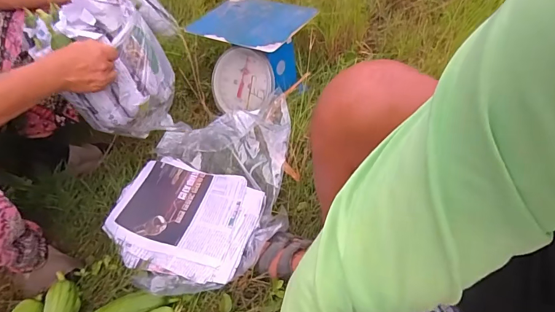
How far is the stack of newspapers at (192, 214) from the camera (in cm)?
81.2
